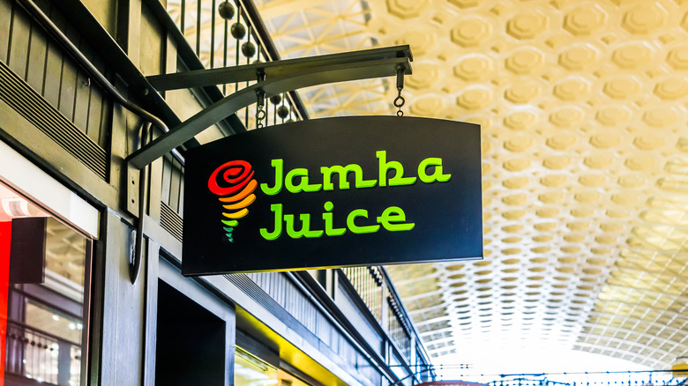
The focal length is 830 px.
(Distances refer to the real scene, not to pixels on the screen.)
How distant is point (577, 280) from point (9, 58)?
110 ft

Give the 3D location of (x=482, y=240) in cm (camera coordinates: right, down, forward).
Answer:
(65, 22, 388)

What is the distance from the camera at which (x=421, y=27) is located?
1720 cm

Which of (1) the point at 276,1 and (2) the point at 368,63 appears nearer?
(2) the point at 368,63

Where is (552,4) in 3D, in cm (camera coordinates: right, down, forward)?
(417, -376, 1661)

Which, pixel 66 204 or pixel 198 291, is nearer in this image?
pixel 66 204

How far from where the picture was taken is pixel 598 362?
169 ft

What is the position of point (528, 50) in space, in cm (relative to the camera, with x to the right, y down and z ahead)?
(403, -311, 1814)

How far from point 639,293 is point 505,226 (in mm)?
12121

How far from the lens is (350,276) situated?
40.1 ft

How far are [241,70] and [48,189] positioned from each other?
4.03 feet

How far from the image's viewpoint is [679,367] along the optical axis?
77.5 ft

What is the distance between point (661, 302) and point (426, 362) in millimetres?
12775

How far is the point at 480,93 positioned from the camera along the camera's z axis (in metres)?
20.0

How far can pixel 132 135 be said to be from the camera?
451cm

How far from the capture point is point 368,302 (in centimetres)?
1387

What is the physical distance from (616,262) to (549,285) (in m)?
3.62

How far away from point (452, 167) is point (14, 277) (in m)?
2.04

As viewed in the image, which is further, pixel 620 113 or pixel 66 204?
pixel 620 113

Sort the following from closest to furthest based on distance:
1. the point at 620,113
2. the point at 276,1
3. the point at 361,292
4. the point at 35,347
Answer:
the point at 35,347
the point at 361,292
the point at 276,1
the point at 620,113

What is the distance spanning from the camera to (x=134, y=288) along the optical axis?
14.1 ft

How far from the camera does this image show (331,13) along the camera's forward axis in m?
17.3

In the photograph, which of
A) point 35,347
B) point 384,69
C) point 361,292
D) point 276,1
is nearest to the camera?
point 35,347
